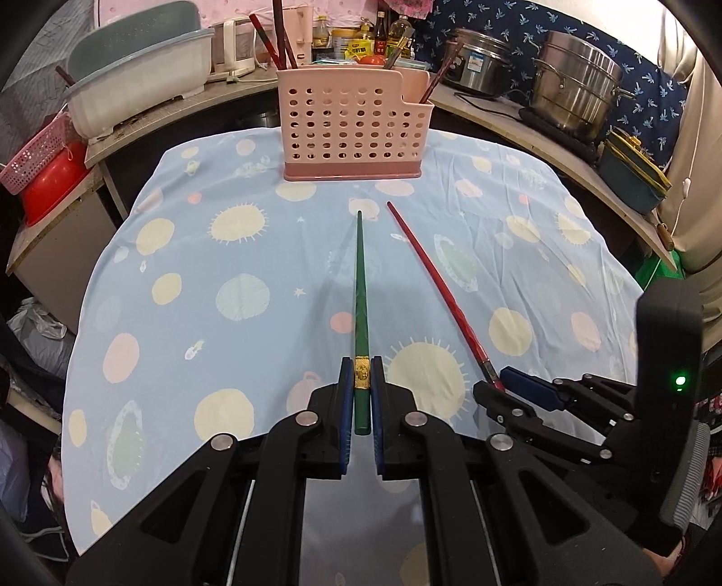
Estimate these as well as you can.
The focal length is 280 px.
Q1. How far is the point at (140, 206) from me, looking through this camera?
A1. About 273 millimetres

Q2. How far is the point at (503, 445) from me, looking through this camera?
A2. About 63 millimetres

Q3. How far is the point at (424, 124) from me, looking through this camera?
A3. About 294 millimetres

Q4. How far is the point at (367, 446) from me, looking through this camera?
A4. About 160 millimetres

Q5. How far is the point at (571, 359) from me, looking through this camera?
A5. About 203 millimetres

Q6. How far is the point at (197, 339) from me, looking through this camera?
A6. About 191 millimetres

